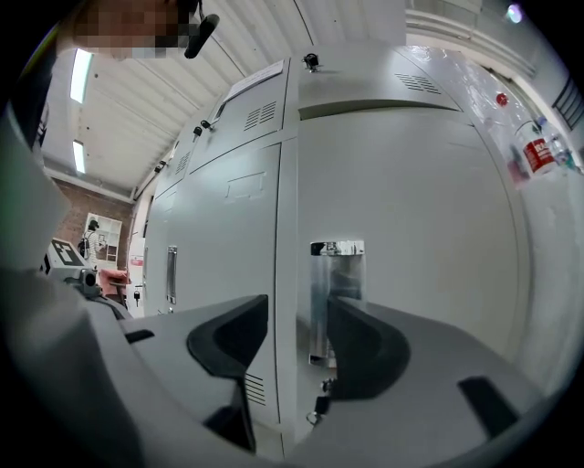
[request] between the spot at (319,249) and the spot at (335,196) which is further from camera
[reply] That's the spot at (335,196).
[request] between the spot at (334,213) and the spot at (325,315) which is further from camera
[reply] That's the spot at (334,213).
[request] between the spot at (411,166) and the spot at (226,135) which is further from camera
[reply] That's the spot at (226,135).
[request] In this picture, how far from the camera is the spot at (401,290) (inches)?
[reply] The camera is 3.6 in from the spot at (401,290).
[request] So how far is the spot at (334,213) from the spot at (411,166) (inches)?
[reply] It comes to 3.7 in.
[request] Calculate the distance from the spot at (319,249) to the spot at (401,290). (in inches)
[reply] About 3.1 in, straight-line.
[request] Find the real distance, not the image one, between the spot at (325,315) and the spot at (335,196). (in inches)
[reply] I'd say 4.4 in.
